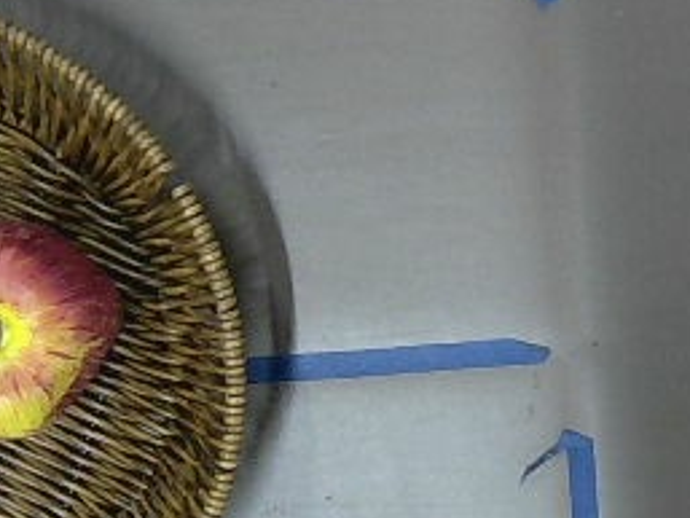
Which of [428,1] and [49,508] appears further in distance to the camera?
[49,508]

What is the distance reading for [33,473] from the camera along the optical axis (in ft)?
1.586

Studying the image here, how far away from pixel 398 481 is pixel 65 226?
5.92 inches

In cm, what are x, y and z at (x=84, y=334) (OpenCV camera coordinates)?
(-8.2, 2.5, 41.6)

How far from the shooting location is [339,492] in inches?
18.40

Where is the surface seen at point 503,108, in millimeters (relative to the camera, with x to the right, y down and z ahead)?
(56, -53, 444)

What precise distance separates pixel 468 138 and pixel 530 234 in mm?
40

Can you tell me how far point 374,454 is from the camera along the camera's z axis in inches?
18.24

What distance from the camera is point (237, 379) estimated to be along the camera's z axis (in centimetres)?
42.6

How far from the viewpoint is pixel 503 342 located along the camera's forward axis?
1.479 ft

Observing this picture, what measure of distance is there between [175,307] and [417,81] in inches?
4.64

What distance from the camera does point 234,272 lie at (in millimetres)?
467

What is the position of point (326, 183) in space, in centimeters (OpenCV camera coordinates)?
(-0.6, -2.7, 45.8)

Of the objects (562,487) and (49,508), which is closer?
(562,487)

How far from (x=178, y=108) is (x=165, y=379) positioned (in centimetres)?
9.7

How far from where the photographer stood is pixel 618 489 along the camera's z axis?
0.447 meters

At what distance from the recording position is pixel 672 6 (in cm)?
43.0

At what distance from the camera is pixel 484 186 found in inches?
17.62

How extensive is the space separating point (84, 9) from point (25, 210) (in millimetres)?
74

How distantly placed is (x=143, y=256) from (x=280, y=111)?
0.071 meters
